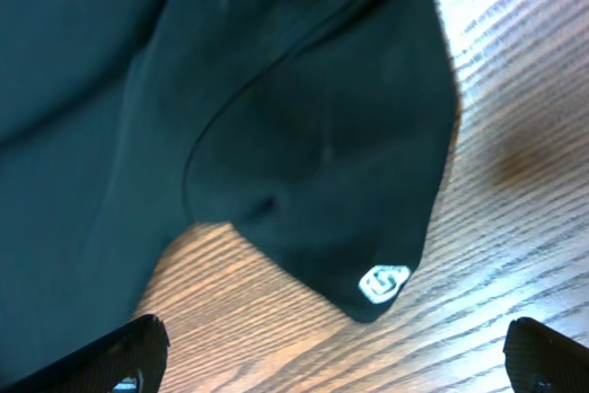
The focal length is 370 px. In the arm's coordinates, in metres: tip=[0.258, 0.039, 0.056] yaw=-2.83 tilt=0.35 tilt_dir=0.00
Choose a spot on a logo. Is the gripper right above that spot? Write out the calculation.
Logo: pixel (385, 278)
Where the gripper would land: (388, 236)
Gap right in the picture: about 0.000 m
Gap up in the picture: about -0.020 m
Picture right, in the arm's axes = (cos(yaw), sin(yaw)) = (cos(-2.83), sin(-2.83)) = (-0.952, -0.307)
Picture up, in the arm's axes = (-sin(yaw), cos(yaw)) = (0.307, -0.952)
Move = gap right * picture right + gap up * picture up = 0.000 * (-0.952, -0.307) + (-0.020) * (0.307, -0.952) = (-0.006, 0.019) m
New position = tip + move = (0.258, 0.039) + (-0.006, 0.019) = (0.252, 0.058) m
Length of the move = sqrt((-0.006)^2 + 0.019^2) = 0.01992 m
Lined up (within 0.02 m)? 0.01992 < 0.02, so yes
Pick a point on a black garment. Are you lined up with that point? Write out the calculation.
Black garment: pixel (254, 113)
Where the gripper would land: (388, 236)
Gap right in the picture: about -0.062 m
Gap up in the picture: about 0.048 m
Picture right, in the arm's axes = (cos(yaw), sin(yaw)) = (cos(-2.83), sin(-2.83)) = (-0.952, -0.307)
Picture up, in the arm's axes = (-sin(yaw), cos(yaw)) = (0.307, -0.952)
Move = gap right * picture right + gap up * picture up = -0.062 * (-0.952, -0.307) + 0.048 * (0.307, -0.952) = (0.074, -0.027) m
New position = tip + move = (0.258, 0.039) + (0.074, -0.027) = (0.332, 0.012) m
Length of the move = sqrt(0.074^2 + (-0.027)^2) = 0.079 m
Lined up (within 0.02 m)? 0.079 >= 0.02, so no
